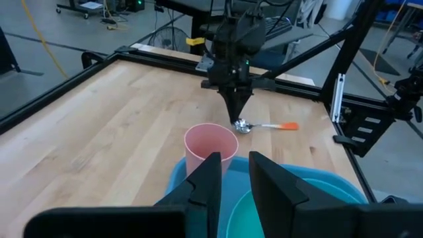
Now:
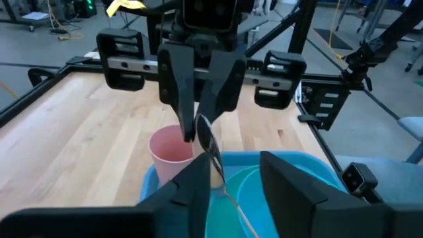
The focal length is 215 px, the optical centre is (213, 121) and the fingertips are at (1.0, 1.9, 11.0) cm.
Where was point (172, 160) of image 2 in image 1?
[203, 157]
